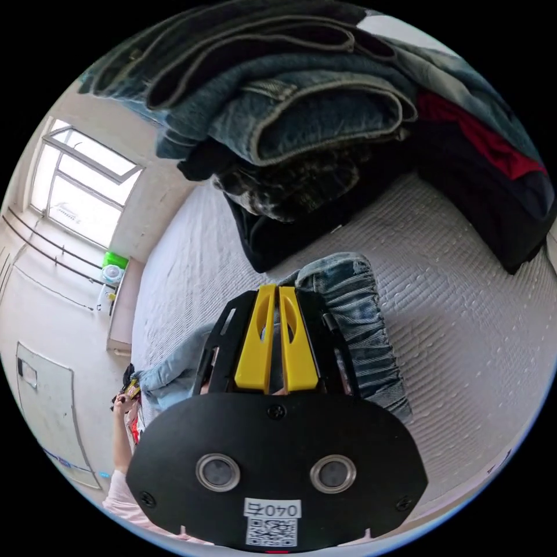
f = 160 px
(1) which is nearer, the point at 129,273 or the point at 295,413
Solution: The point at 295,413 sits closer.
(2) i need the depth for the point at 147,364
A rough figure will do.
Solution: It's about 708 millimeters away.
(3) Is the point at 152,304 farther from the camera than the point at 245,428?
Solution: yes
(4) From where this photo was taken, how far away is the point at 235,272? A rough figure will do.
Solution: Its depth is about 404 millimeters.
(5) Could you tell me how far apart the point at 147,364 and the point at 295,413 really are? A rough figure will do.
Solution: It's about 1095 millimeters.
(6) Can you tell how far the point at 418,331 is from the camera? A rough figure will do.
Solution: The point at 418,331 sits about 145 millimeters away.
